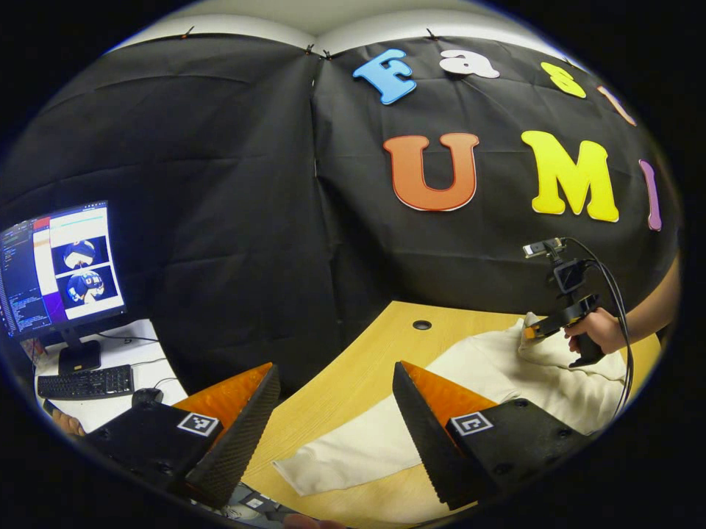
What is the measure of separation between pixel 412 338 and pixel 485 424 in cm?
47.4

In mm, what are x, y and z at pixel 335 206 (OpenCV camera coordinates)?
(-59, -230, 787)

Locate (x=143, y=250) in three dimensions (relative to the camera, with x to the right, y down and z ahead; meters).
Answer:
(-0.565, -0.048, 0.445)

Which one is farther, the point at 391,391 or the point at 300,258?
the point at 300,258

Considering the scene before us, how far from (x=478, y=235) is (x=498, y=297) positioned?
22.6 centimetres

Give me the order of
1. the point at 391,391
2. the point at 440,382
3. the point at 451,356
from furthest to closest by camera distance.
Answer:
the point at 451,356, the point at 391,391, the point at 440,382

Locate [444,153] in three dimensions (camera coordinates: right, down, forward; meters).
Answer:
(0.284, -0.386, 0.610)

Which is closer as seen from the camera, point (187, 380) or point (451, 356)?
point (451, 356)

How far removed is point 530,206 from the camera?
508 millimetres

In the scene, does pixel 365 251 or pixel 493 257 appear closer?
pixel 493 257

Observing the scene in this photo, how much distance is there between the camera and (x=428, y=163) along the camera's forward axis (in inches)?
25.33

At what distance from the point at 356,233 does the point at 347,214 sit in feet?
0.254

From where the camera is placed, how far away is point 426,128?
0.613 meters

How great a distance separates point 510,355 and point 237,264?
0.728m

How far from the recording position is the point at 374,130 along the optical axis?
69.3 centimetres

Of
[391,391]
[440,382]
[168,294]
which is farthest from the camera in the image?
[168,294]

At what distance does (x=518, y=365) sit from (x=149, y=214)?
36.96 inches

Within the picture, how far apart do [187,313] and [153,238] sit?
26.4cm

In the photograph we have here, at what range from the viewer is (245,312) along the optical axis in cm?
65.1

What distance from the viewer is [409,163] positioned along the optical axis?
0.668 metres

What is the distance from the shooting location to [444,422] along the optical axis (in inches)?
2.77

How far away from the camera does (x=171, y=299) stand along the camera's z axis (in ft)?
1.680

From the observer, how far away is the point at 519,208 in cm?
52.8
